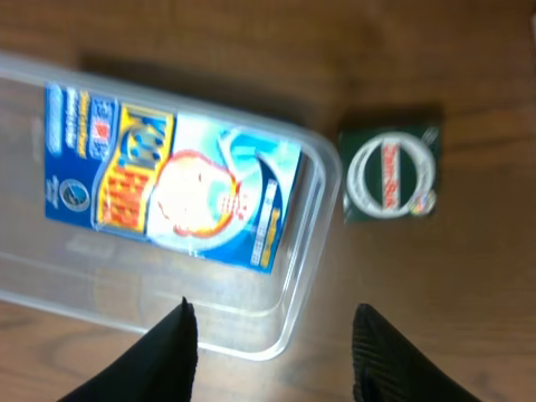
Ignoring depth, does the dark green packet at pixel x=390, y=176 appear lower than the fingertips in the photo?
no
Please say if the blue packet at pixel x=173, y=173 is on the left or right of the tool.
left
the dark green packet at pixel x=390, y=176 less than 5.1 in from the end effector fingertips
no
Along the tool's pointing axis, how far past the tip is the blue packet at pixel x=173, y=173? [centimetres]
approx. 15.3 cm
